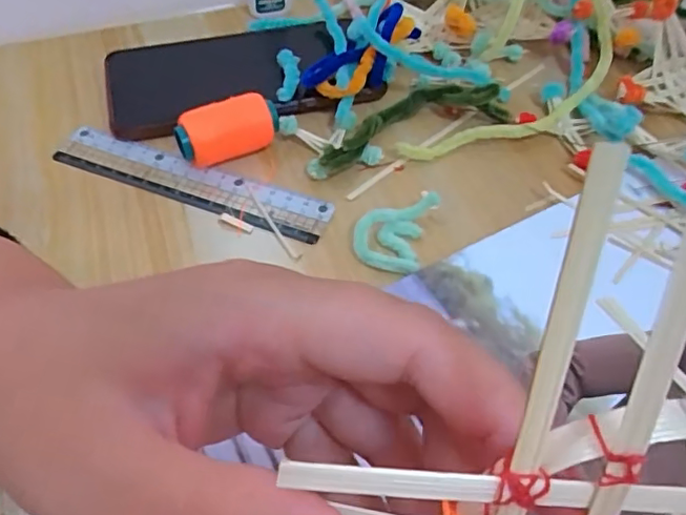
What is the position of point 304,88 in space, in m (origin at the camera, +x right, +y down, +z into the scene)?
(-0.023, -0.100, 0.346)

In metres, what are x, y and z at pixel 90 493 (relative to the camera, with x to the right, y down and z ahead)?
(-0.046, 0.043, 0.105)

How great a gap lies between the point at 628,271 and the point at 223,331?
229 millimetres

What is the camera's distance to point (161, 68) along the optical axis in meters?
0.369

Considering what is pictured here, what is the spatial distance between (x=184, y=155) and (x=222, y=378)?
0.220m

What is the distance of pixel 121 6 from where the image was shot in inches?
15.12

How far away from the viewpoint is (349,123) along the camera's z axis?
0.343 meters

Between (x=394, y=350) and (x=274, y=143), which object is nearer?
(x=394, y=350)

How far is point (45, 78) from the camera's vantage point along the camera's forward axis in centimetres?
36.4

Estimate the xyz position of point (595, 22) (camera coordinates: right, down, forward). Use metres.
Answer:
(0.166, -0.154, 0.389)

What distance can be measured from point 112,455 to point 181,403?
1.8 cm

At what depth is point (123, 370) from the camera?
11.8 centimetres

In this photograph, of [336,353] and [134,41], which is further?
[134,41]

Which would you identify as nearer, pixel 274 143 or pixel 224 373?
pixel 224 373

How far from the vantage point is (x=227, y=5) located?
1.389ft

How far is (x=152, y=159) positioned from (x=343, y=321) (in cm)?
24.7

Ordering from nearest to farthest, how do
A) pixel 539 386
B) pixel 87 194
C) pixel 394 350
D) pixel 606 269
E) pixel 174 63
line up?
pixel 539 386 < pixel 394 350 < pixel 606 269 < pixel 87 194 < pixel 174 63

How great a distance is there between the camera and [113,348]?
0.119 meters

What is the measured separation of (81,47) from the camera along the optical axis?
37.9 centimetres

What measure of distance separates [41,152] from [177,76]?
0.095 metres

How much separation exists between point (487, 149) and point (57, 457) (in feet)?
0.938

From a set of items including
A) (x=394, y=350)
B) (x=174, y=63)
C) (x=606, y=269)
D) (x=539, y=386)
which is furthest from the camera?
(x=174, y=63)

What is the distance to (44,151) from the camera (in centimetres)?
32.8
